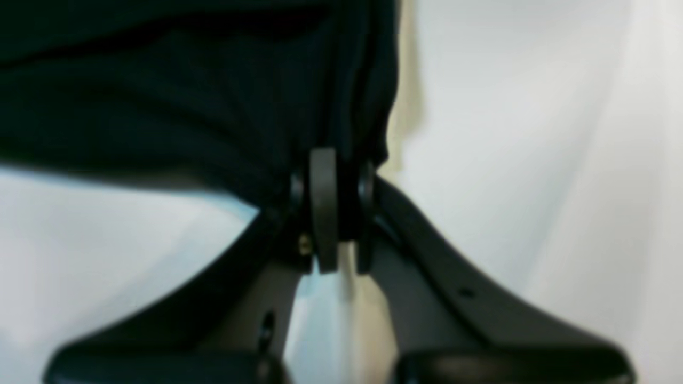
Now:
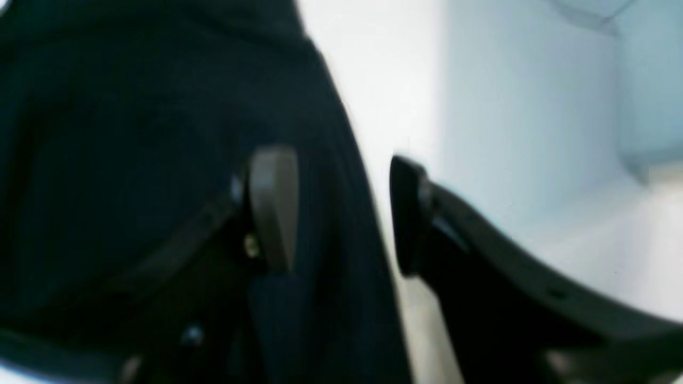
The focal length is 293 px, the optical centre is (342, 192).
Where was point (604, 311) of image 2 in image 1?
on the gripper
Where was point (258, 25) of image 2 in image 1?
out of view
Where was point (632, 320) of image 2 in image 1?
on the gripper
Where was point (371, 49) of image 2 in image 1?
out of view
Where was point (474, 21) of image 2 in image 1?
out of view
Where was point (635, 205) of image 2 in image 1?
out of view
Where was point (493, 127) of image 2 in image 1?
out of view
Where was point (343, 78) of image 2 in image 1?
out of view
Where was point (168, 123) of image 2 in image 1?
out of view
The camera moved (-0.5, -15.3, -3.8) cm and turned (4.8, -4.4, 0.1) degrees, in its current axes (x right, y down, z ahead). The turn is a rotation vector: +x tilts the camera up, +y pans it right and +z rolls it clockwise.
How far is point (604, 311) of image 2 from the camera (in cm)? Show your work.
In image 1: it moves with the camera, so can't triangulate
Estimated depth ≈ 4.8 cm
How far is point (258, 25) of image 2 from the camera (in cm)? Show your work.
In image 1: out of view, so can't triangulate
Estimated depth ≈ 17.2 cm
